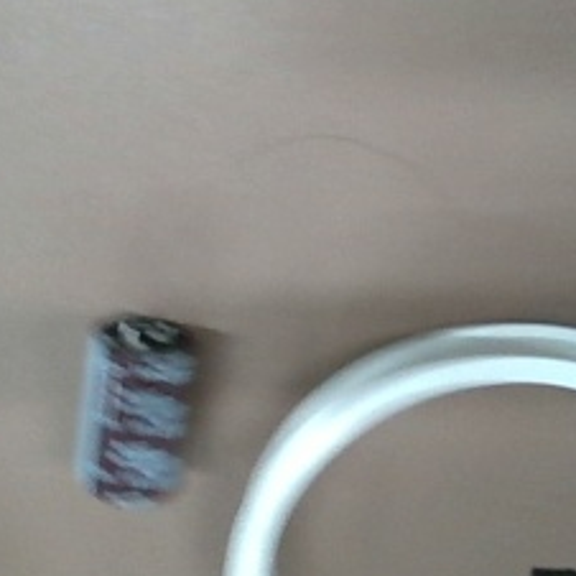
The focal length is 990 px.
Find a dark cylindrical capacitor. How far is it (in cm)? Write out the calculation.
Position in the image: (141, 358)
Opposite edges: (125, 502), (146, 317)
Span in pixels = √((146 - 125)² + (502 - 317)²) = 186 px
Real span ≈ 5.2 cm
Distance from the camera = focal length × real span / span in pixels = 990 × 5.2 / 186 = 27.7 cm
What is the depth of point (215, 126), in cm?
27.4
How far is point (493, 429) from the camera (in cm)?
29.1
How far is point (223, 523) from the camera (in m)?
0.31
